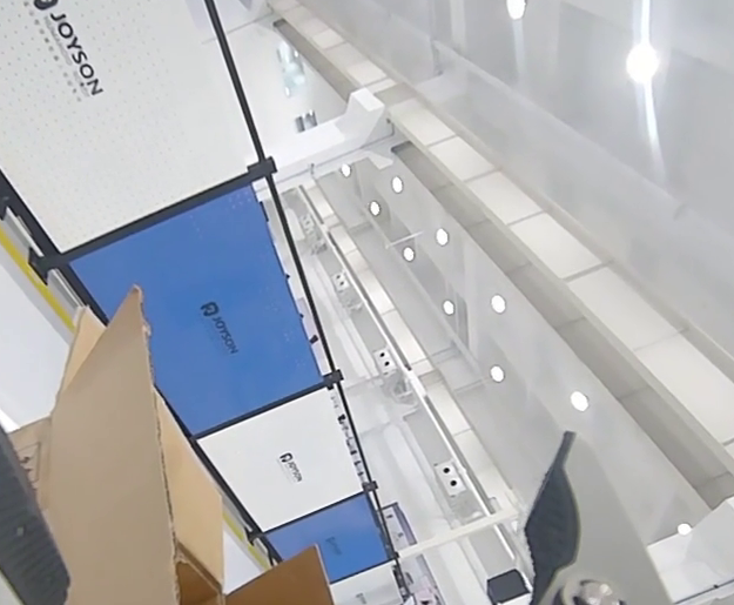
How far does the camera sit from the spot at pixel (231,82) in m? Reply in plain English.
Approximately 2.35 m.

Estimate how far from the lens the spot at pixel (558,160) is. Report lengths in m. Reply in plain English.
The spot at pixel (558,160) sits about 10.49 m away.

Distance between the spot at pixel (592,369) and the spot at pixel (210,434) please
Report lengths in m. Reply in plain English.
My estimate is 7.52 m.

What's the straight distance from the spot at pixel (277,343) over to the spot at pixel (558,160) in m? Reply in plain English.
Close to 8.54 m.

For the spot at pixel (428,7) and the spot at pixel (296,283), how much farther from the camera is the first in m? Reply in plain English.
Just about 8.92 m.

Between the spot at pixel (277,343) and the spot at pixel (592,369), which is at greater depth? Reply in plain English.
The spot at pixel (592,369), it's more distant.

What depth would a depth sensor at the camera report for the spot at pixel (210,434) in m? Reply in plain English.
Estimated at 3.46 m.

